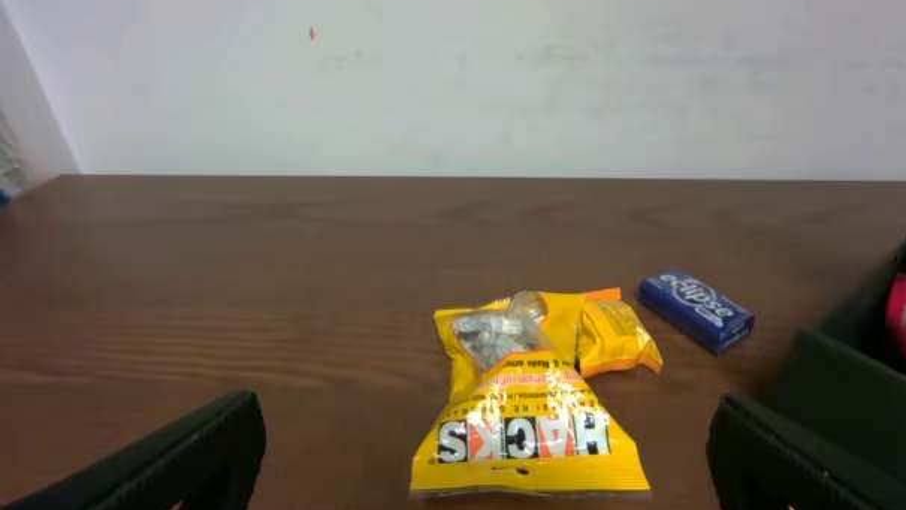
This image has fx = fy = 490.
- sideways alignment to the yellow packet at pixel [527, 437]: right by 2.3 centimetres
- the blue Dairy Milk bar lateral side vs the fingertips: right
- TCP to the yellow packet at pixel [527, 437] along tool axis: 10.6 centimetres
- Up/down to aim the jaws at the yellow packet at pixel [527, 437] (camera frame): down
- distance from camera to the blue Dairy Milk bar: 35.9 centimetres
